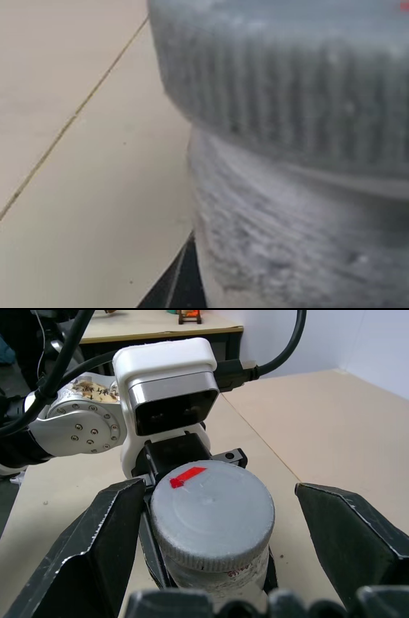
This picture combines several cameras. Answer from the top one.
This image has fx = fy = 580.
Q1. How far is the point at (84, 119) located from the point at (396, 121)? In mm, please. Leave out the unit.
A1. 344

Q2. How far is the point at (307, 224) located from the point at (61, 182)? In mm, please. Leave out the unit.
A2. 290

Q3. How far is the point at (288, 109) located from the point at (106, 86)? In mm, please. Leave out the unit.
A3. 368

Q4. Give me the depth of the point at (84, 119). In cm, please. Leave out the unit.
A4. 37.7

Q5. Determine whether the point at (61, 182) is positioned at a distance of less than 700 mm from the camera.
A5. Yes.

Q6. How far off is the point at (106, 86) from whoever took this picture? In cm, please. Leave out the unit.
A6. 40.9

